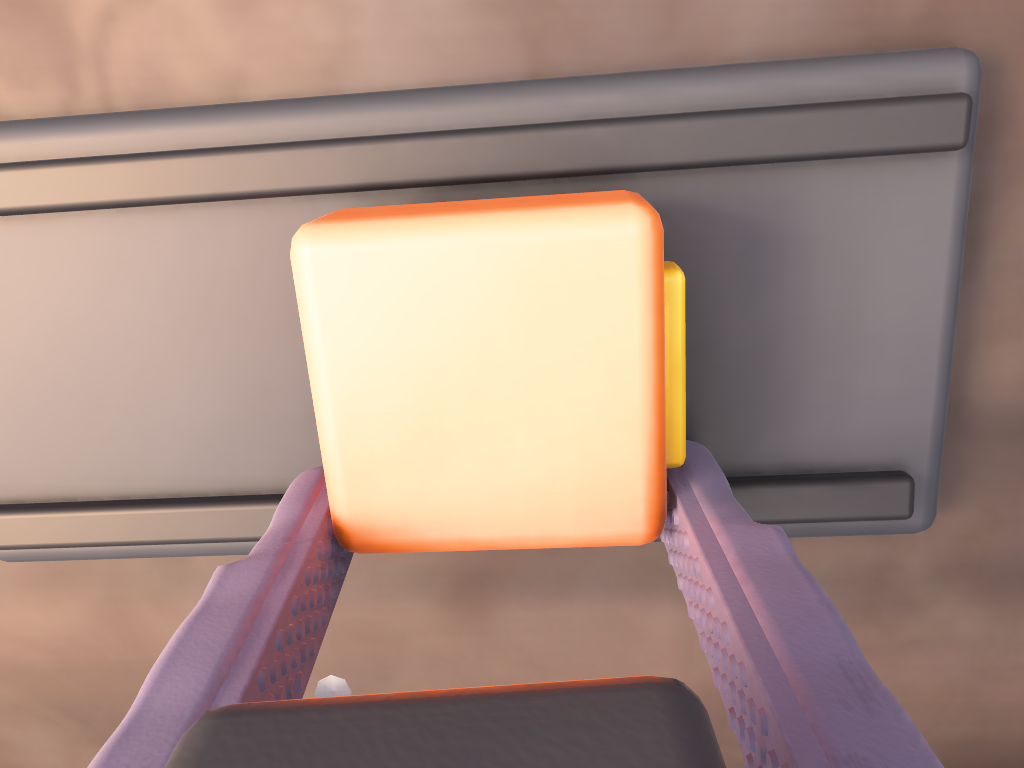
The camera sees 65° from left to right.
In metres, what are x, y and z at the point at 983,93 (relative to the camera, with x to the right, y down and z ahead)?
(0.092, -0.056, 0.156)

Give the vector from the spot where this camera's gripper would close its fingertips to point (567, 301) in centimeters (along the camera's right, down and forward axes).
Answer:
(1.1, -3.5, -4.2)

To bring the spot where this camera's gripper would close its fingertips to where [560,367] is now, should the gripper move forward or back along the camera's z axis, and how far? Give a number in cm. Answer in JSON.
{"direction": "back", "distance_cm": 3.8}

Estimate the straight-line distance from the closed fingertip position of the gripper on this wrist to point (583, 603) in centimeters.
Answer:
4.9

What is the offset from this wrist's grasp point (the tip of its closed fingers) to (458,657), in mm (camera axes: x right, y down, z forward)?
(-12, 48, 38)

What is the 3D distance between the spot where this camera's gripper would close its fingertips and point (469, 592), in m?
0.044

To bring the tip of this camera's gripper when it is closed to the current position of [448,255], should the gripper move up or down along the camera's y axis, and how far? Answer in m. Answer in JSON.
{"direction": "up", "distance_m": 0.042}

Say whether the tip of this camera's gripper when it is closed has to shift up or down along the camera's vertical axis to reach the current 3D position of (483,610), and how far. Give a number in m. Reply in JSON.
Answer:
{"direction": "down", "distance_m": 0.034}

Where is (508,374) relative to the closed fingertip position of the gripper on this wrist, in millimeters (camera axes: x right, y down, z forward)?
(1, -24, -37)

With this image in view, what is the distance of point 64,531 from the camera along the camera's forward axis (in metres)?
0.180

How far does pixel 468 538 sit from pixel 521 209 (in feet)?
0.186

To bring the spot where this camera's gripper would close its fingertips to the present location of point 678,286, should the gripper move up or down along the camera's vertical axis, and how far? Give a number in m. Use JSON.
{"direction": "up", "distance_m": 0.038}

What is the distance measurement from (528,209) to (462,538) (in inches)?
2.25

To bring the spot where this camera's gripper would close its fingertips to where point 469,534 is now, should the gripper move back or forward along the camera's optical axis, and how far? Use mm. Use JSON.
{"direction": "back", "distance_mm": 27}

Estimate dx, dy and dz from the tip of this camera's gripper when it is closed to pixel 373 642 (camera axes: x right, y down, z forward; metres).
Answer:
(-0.034, 0.044, 0.039)

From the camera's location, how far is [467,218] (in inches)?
4.91

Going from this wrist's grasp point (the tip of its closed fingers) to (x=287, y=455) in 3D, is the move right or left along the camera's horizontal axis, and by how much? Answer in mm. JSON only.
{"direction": "left", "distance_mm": 48}

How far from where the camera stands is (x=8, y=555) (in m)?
0.190

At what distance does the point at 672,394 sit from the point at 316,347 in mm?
60

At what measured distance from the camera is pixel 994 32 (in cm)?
15.3
